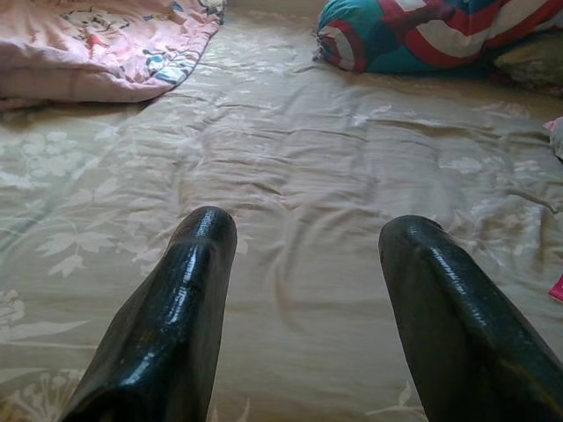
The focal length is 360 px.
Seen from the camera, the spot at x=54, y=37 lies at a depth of 81.5 cm.
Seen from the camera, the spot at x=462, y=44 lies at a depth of 86.1 cm.
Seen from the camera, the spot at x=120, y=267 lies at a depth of 37.1 cm.
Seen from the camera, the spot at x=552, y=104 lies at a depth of 86.7 cm.
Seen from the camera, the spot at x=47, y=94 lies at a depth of 58.5 cm.
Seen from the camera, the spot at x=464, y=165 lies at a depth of 62.4 cm.
